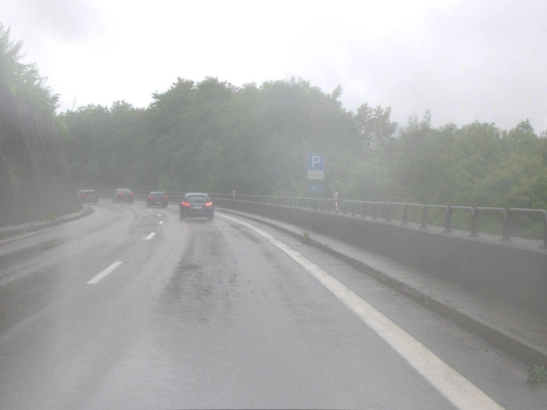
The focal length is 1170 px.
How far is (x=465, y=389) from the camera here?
9.06m

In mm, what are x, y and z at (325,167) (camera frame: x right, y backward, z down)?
(1891, -42682, -1354)

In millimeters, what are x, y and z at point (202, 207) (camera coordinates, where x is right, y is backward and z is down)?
(-3632, -60092, 133)

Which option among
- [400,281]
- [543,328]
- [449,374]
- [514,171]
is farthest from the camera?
[514,171]

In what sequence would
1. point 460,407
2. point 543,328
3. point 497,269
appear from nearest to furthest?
1. point 460,407
2. point 543,328
3. point 497,269

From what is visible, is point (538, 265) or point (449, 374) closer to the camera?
point (449, 374)

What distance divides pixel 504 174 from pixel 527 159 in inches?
120

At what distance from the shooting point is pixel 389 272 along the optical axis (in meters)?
19.7

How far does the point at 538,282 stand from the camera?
41.7 ft

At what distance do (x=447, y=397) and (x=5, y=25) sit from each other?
48.6 metres

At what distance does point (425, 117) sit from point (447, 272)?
44.2 m

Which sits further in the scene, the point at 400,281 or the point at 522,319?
the point at 400,281

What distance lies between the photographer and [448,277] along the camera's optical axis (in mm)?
18291

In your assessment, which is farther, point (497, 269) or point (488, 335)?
point (497, 269)

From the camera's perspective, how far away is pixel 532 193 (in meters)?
74.3

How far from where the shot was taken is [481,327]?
12329mm

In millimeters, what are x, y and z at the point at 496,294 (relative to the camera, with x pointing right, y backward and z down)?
(2830, -14917, 1127)

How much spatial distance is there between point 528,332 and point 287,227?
1238 inches

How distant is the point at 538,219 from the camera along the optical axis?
244 ft

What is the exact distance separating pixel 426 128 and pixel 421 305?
46.1 m

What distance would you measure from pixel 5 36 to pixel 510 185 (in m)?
35.4

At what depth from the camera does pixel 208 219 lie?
197 feet

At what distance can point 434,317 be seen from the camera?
552 inches
